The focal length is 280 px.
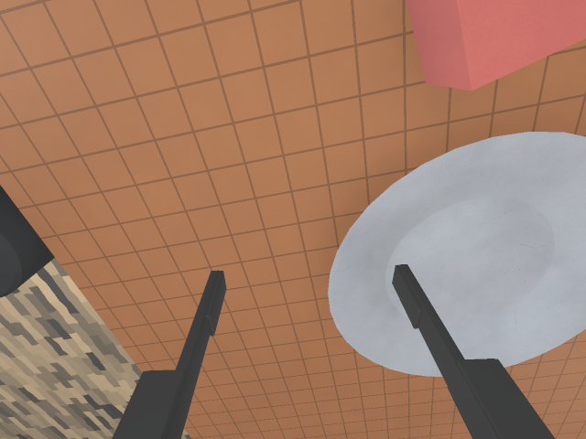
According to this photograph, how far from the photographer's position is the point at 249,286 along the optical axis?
0.234 meters

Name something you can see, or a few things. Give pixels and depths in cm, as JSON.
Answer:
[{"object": "block", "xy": [490, 37], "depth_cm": 10.9}, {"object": "plate", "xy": [472, 253], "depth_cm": 21.2}]

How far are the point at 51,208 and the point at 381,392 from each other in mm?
345

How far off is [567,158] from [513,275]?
0.325 feet

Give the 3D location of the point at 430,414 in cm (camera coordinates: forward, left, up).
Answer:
(32.7, -15.8, -22.4)

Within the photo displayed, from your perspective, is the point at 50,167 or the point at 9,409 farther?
the point at 9,409

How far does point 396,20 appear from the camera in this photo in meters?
0.146

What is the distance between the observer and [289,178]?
0.617 ft

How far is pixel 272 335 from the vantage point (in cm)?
26.2

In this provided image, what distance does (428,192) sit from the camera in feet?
0.586

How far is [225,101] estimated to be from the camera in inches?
6.51

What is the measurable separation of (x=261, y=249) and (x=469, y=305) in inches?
7.04

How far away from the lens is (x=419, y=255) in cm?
21.3

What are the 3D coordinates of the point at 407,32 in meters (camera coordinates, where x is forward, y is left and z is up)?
(0.148, -0.060, 0.098)

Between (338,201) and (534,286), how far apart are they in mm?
177

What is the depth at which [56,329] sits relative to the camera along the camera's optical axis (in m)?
1.313

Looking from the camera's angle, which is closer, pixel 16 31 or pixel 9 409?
pixel 16 31
